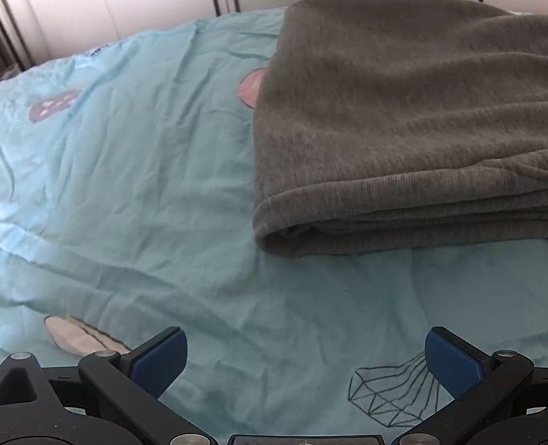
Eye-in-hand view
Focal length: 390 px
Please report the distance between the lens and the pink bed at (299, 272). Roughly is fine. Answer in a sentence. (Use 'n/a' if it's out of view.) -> n/a
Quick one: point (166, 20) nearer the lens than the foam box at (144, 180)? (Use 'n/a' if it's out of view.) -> n/a
